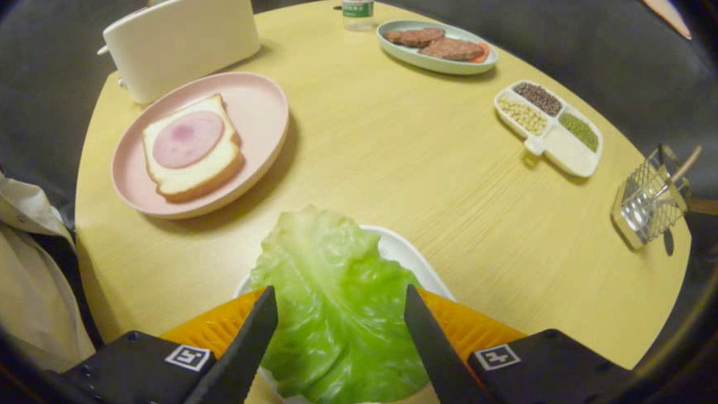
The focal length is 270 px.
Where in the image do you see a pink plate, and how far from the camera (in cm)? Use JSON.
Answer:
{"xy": [257, 119], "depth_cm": 25.9}

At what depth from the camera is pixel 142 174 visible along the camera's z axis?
210 mm

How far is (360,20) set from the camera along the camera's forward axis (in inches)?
15.09

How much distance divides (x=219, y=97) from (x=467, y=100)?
30.6 centimetres

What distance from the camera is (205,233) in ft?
0.682

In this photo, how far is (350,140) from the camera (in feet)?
0.897

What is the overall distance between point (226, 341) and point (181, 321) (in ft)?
0.435

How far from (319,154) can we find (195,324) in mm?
210

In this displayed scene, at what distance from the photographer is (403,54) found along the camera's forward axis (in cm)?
31.7

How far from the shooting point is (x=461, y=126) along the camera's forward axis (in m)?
0.282

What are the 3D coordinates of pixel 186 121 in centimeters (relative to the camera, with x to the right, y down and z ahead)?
(-18.5, -9.6, 23.2)

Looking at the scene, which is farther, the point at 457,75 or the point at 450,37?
the point at 450,37

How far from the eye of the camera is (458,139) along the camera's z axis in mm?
273

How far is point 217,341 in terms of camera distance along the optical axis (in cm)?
8.3

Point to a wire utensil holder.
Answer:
[651, 200]

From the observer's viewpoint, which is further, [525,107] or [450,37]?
[450,37]

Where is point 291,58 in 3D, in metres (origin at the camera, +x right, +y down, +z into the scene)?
(-0.108, -0.262, 0.364)

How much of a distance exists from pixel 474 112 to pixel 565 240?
203 millimetres

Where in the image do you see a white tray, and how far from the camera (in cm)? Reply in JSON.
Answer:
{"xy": [405, 254], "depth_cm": 19.8}

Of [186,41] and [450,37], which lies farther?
[450,37]

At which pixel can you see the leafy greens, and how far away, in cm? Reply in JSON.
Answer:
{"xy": [336, 307], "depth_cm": 13.8}

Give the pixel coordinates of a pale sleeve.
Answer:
(2, 241)

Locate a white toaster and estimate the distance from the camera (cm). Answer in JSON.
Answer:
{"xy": [180, 35], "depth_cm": 22.5}
